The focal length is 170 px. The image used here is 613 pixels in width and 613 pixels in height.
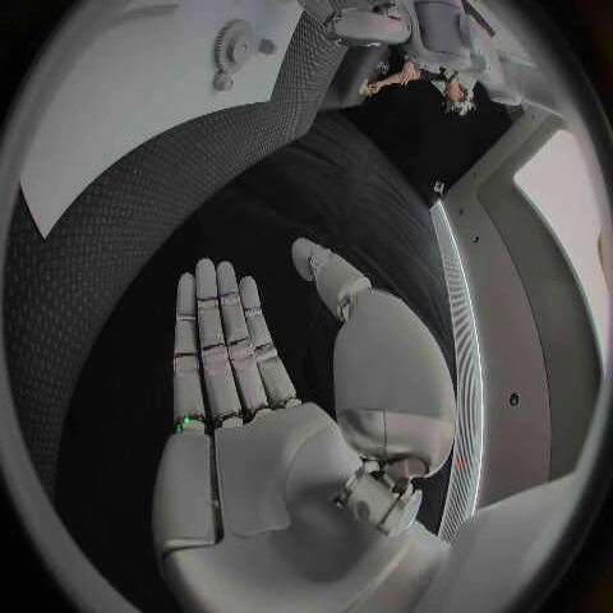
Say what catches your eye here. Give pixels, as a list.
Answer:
- gear (234, 37)

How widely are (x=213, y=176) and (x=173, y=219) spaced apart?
0.342ft

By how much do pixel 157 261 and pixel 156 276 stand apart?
0.022 m

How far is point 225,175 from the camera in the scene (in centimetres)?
30.5

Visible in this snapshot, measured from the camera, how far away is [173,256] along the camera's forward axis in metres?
0.240

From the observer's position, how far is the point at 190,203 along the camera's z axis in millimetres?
249

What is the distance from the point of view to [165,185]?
0.170m

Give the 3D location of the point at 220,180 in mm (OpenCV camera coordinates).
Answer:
(-169, -207, 298)

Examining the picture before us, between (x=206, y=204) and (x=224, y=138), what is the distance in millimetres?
116

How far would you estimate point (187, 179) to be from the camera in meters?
0.205

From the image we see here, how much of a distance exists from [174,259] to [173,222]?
0.051m

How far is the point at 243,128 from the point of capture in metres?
0.253

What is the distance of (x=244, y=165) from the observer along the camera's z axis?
0.354 m

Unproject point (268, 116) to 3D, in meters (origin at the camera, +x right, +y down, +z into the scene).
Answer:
(-0.075, -0.346, 0.300)

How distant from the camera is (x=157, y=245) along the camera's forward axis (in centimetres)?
21.7
